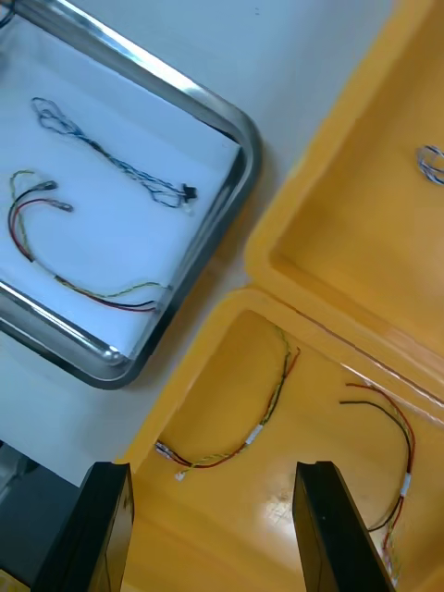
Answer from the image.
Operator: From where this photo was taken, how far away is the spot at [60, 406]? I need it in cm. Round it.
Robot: From the lens, the spot at [60, 406] is about 37 cm away.
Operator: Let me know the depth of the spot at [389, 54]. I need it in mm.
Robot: The spot at [389, 54] appears at a camera distance of 204 mm.
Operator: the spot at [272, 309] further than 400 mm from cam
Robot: No
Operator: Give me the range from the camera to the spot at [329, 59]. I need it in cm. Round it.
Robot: Measured from the camera, the spot at [329, 59] is 27 cm away.
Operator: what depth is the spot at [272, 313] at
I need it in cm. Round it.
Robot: Relative to the camera, the spot at [272, 313] sits at a depth of 25 cm.
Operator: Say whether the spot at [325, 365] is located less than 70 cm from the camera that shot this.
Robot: Yes
